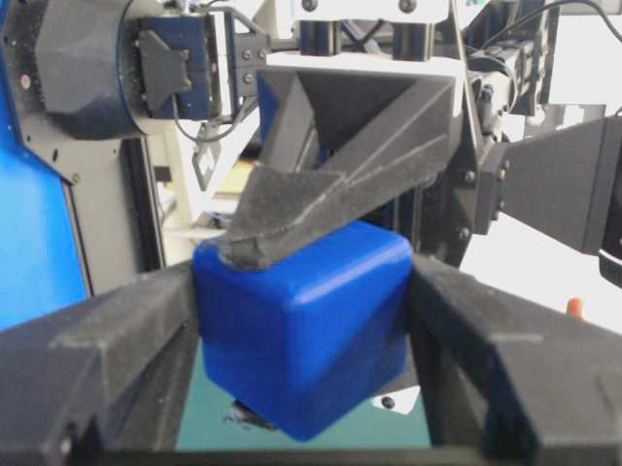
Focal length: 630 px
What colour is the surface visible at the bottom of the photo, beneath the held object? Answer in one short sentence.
It is teal green.

Tell me by how much pixel column 91, row 111 is farther from the camera than pixel column 432, row 313.
16.2 in

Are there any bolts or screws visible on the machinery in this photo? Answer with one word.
Yes

How far does the blue block near column 302, row 325 lie from the point of view of this shot?
4.6 in

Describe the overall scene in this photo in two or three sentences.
Dark gripper fingers hold a blue block up close to the camera. Behind it are grey and black mechanical parts with bolts and cables, which look like robot hardware. A teal surface is visible below, with a bright blue area at the left and white areas at the right.

how much deeper in the frame is pixel column 429, row 152 than pixel column 68, row 311
2.3 in

